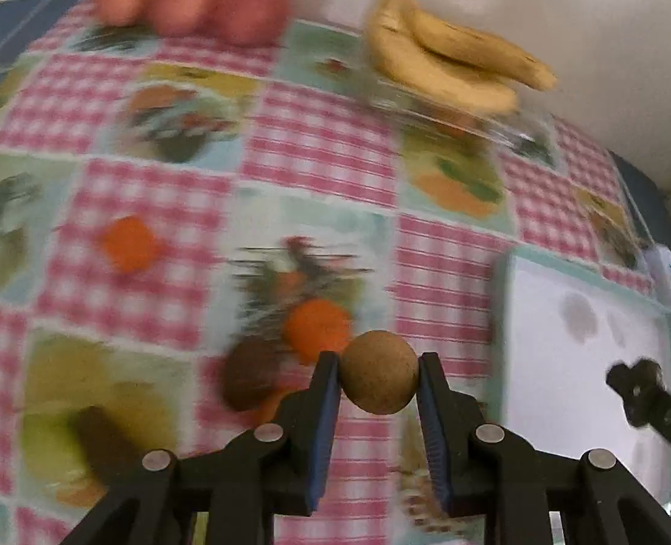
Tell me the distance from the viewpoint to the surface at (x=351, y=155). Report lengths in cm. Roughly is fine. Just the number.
29
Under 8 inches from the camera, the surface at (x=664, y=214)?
Nope.
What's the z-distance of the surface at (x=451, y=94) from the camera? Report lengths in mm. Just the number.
275
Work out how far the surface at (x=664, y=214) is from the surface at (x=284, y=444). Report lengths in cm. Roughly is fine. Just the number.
72
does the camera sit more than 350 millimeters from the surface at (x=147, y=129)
Nope.
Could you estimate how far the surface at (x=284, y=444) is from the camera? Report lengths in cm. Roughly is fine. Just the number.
7
